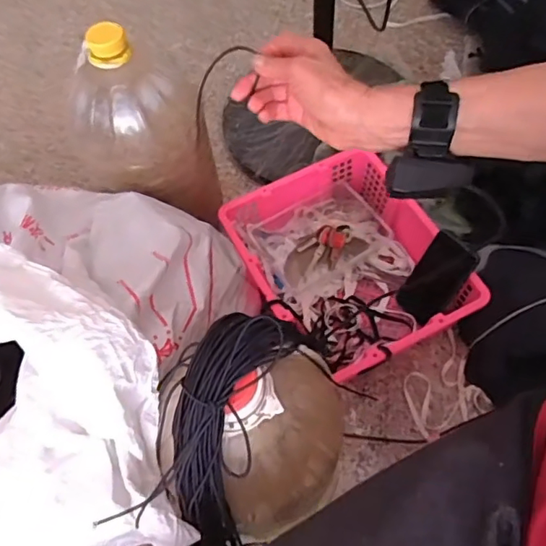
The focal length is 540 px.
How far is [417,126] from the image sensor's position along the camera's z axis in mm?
448

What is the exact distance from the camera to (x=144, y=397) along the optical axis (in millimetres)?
536

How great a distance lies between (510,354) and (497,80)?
494 millimetres

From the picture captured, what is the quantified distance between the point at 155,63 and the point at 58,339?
944 millimetres

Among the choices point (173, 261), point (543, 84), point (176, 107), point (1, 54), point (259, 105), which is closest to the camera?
point (543, 84)

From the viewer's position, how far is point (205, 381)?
42.1cm

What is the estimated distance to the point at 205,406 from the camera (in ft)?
1.370

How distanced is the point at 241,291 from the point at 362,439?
11.37 inches

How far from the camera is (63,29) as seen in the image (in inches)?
51.83

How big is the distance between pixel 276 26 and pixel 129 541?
1.183 m

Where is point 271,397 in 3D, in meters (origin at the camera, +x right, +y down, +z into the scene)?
(-0.001, 0.111, 0.478)

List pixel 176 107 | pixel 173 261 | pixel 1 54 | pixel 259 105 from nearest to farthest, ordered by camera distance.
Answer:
1. pixel 259 105
2. pixel 173 261
3. pixel 176 107
4. pixel 1 54

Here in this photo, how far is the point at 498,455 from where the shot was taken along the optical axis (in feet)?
1.328

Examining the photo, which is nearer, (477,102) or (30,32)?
(477,102)

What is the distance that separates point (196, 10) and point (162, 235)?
35.02 inches

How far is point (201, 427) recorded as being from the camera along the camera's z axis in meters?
0.422

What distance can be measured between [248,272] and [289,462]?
377 millimetres

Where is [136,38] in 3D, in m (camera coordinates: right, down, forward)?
(-0.324, -0.558, 1.282)

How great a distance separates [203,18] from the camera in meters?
1.334

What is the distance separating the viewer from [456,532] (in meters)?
0.386

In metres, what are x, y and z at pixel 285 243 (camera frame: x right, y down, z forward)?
(0.023, -0.053, 0.980)

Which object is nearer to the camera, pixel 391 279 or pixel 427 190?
pixel 427 190

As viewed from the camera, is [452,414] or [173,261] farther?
[452,414]
